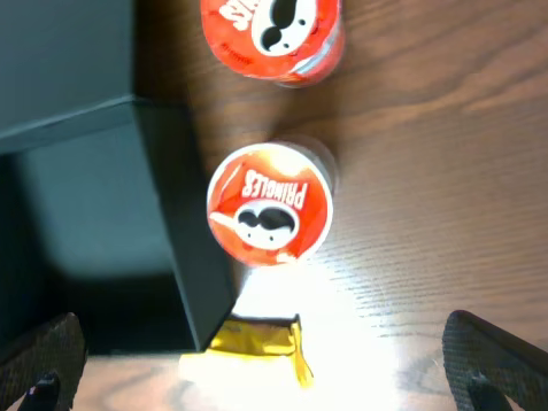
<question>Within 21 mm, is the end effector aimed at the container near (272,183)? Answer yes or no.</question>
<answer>yes</answer>
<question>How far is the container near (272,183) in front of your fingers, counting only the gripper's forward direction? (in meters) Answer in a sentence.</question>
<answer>Depth-wise, along the approach, the container near (272,183) lies in front of the fingers by 0.120 m.</answer>
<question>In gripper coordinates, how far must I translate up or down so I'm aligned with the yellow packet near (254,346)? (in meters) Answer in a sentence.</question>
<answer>In the gripper's frame, the vertical correction needed to align with the yellow packet near (254,346) is 0.171 m down.</answer>
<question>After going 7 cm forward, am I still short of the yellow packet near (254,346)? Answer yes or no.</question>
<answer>yes</answer>
